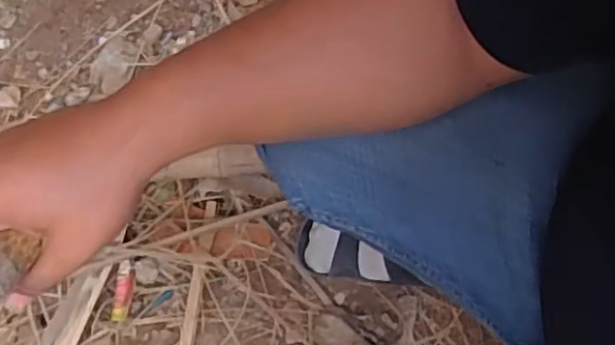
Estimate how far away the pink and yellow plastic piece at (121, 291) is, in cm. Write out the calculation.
Edges: (128, 260), (118, 322)
Actual span ≈ 7.8 cm
Span in pixels = √((128 - 118)² + (322 - 260)²) = 63 px
Focal length ≈ 650 px
Depth = focal length · actual span / span in pixels = 650 · 7.8 / 63 = 80.5 cm
